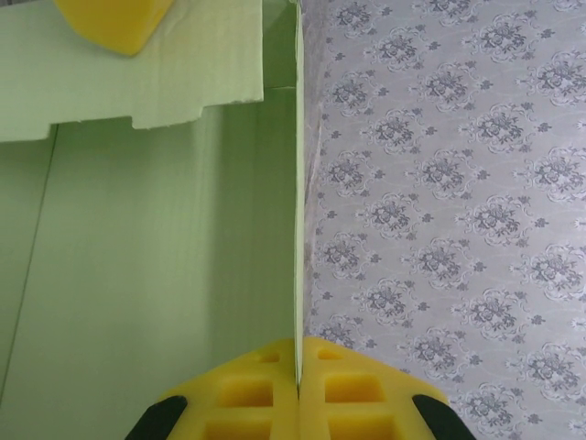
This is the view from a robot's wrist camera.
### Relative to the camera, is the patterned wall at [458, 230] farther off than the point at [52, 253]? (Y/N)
Y

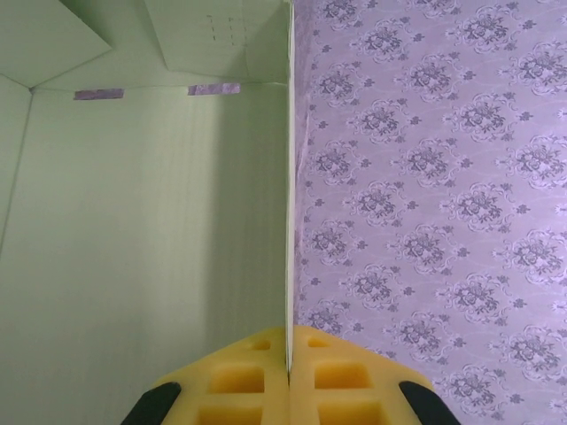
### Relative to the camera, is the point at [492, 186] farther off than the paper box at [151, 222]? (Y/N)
Y

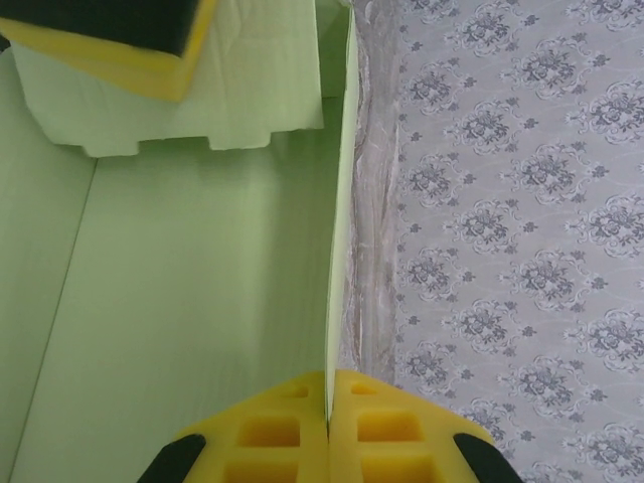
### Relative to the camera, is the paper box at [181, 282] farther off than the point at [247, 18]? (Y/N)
Y

